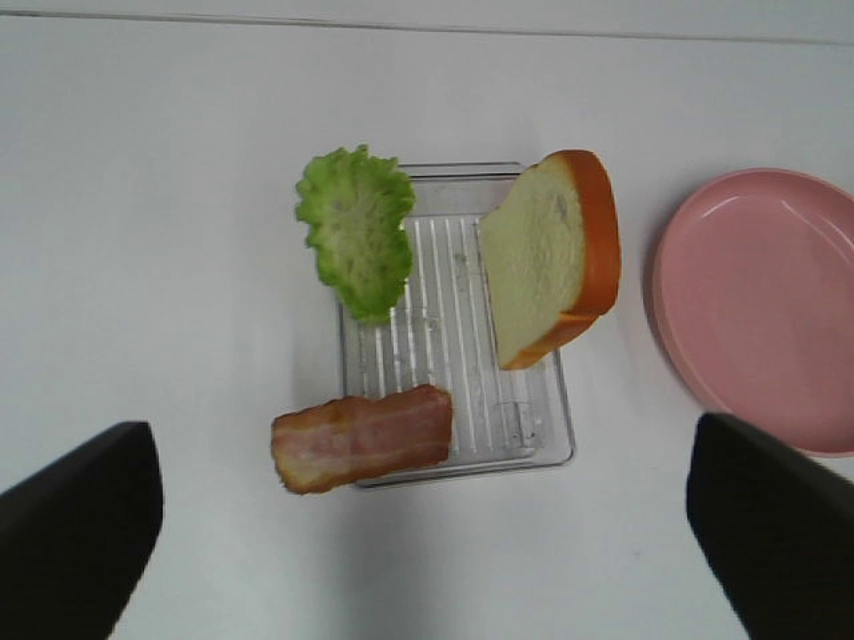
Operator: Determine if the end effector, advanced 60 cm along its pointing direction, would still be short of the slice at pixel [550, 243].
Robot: no
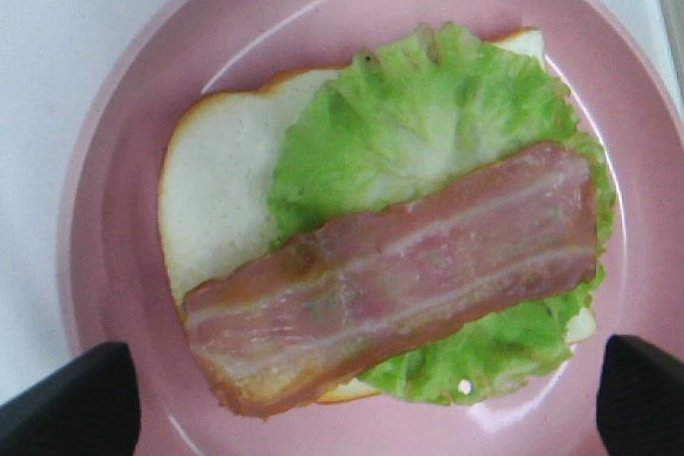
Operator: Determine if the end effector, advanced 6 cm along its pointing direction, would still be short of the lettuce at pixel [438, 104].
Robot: yes
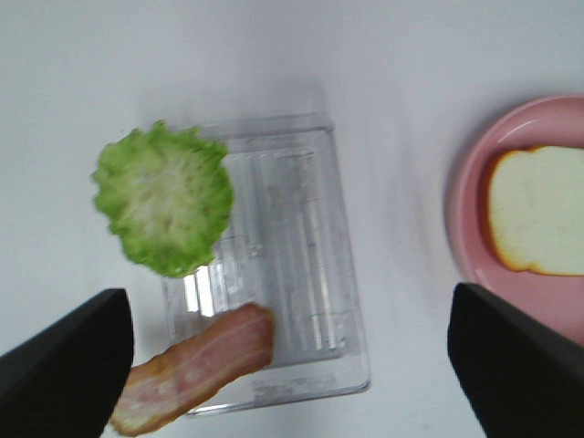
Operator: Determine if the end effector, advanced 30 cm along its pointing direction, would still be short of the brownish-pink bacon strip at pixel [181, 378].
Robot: no
